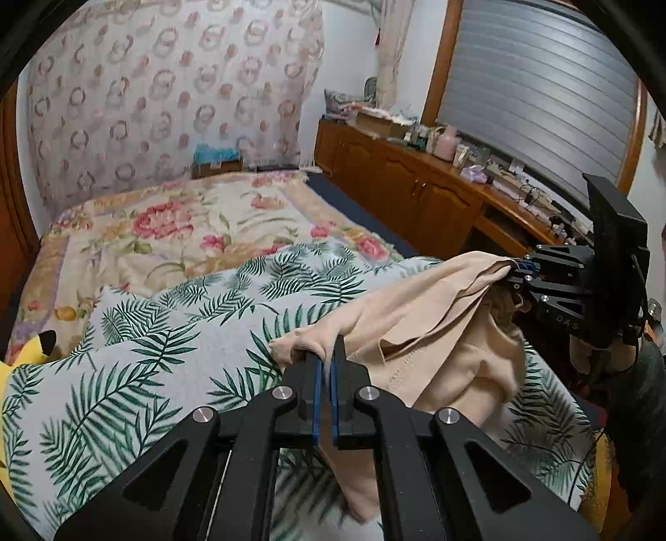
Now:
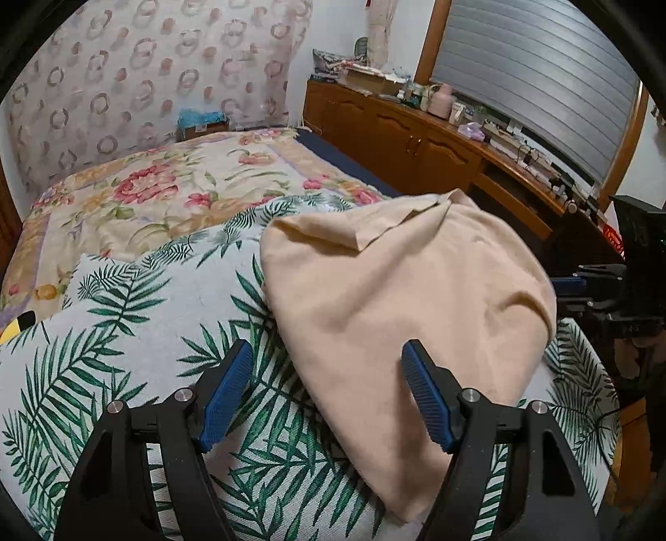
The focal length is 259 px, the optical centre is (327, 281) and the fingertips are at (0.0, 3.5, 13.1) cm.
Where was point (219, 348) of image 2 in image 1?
[237, 386]
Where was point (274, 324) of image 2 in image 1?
[279, 373]
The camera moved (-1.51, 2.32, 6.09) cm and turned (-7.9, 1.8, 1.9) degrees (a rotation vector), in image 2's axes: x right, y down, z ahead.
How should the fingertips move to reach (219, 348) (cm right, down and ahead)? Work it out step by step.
In image 1: (237, 386)
Lens distortion: too large to triangulate
Depth by eye ≈ 13.7 cm
Right of the camera ≈ -6.2 cm
Down from the camera ≈ 3.9 cm
From the fingertips = (right, down, depth) - fingertips = (-6.2, 3.9, 13.7) - (0.0, 3.5, 13.1) = (-6.2, 0.4, 0.6) cm
Would the fingertips close on that exact spot? no
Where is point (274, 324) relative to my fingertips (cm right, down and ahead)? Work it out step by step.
In image 1: (279, 373)
Lens distortion: too large to triangulate
Depth by eye ≈ 15.7 cm
Right of the camera = (x - centre x) × depth / focal length = (274 - 327) × 15.7 / 259 = -3.2 cm
Down from the camera = (y - centre y) × depth / focal length = (324 - 281) × 15.7 / 259 = 2.6 cm
From the fingertips = (right, down, depth) - fingertips = (-3.2, 2.6, 15.7) - (0.0, 3.5, 13.1) = (-3.2, -0.9, 2.6) cm
Would the fingertips close on that exact spot? no
